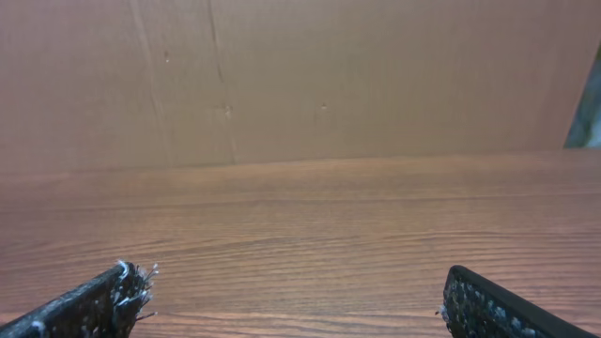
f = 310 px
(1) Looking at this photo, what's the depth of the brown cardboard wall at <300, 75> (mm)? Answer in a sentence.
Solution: The depth of the brown cardboard wall at <300, 75> is 577 mm.
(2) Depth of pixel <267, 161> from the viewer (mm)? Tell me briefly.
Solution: Measured from the camera, pixel <267, 161> is 650 mm away.
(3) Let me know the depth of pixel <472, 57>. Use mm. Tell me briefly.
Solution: Pixel <472, 57> lies at roughly 545 mm from the camera.
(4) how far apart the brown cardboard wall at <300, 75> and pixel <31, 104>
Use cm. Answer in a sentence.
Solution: The direct distance between the brown cardboard wall at <300, 75> and pixel <31, 104> works out to 56.9 cm.
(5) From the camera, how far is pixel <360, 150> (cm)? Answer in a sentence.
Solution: Relative to the camera, pixel <360, 150> sits at a depth of 63.1 cm.
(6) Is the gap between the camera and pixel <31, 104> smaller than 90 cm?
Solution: yes
